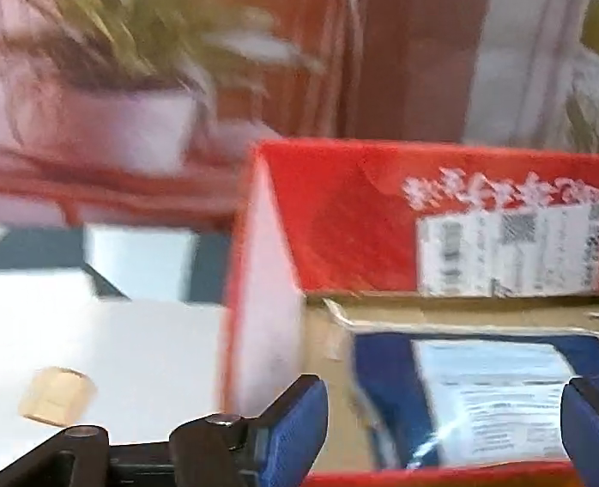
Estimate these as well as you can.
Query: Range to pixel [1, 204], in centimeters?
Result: About 64.3 centimeters
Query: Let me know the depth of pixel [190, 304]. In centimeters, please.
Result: About 43.0 centimeters
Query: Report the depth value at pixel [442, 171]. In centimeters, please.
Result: About 35.8 centimeters
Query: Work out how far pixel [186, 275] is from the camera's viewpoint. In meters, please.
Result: About 0.457 meters
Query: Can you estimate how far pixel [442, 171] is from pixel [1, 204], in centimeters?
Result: About 50.3 centimeters
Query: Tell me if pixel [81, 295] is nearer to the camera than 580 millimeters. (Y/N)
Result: Y
